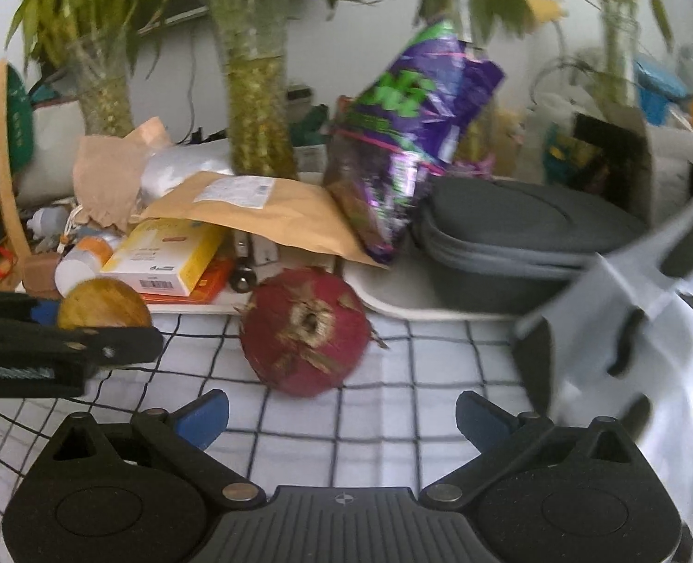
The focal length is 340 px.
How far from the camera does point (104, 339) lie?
0.125m

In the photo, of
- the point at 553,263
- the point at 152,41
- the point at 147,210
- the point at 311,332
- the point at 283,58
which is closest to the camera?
the point at 311,332

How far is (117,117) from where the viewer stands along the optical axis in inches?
13.89

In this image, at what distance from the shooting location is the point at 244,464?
169 mm

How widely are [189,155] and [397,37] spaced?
0.607m

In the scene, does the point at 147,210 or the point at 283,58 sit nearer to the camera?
the point at 147,210

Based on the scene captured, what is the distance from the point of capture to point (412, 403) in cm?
19.8

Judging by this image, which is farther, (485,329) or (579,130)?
(579,130)

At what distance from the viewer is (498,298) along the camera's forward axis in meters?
0.216

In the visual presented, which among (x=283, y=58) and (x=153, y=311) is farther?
(x=283, y=58)

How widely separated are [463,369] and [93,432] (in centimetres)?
20.9

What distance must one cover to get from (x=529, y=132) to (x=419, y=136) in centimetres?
21.1

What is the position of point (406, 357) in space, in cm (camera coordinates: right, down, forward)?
(4.0, 5.1, 22.7)

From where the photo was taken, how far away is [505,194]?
259 mm

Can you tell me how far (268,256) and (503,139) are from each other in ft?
1.281

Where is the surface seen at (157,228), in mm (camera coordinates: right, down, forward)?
(-199, -59, 326)

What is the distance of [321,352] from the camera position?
0.566 ft

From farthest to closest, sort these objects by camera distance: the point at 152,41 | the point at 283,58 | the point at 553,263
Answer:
the point at 152,41 → the point at 283,58 → the point at 553,263

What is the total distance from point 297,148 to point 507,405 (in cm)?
56.5

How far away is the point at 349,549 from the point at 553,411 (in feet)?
0.575

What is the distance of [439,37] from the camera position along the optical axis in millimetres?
221

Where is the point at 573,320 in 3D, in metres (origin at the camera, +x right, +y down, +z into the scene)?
(0.138, 0.021, 0.178)

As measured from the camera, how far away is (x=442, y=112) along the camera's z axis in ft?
0.828
